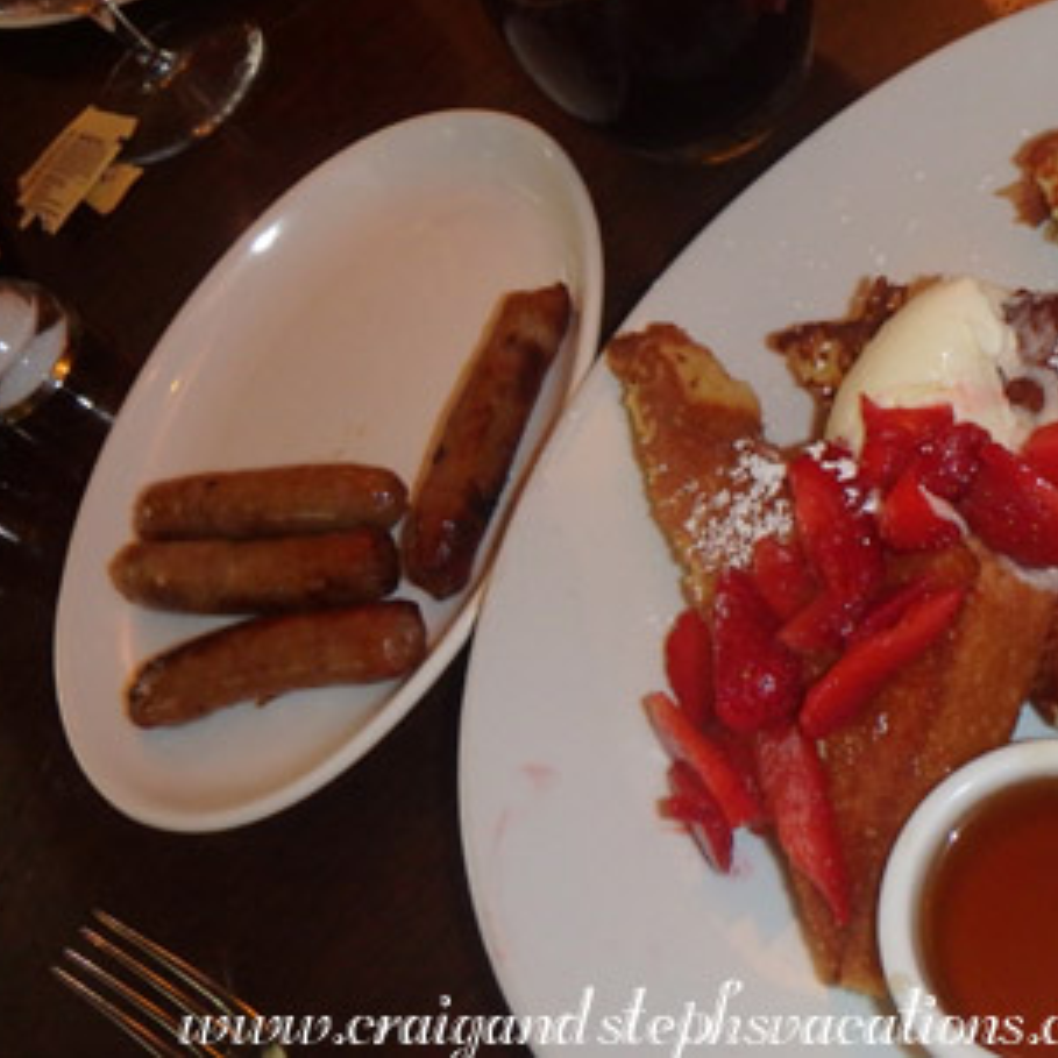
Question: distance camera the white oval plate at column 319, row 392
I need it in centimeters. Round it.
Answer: Roughly 52 cm from the viewpoint.

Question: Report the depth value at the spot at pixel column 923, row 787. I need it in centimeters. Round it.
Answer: 37 cm, roughly.

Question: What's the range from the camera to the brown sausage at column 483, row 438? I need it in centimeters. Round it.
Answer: Maybe 46 cm.

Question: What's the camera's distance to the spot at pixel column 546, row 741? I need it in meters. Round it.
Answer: Roughly 0.40 m from the viewpoint.

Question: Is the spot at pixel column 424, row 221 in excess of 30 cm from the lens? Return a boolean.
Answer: True

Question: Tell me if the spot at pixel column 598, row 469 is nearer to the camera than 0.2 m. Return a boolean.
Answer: False

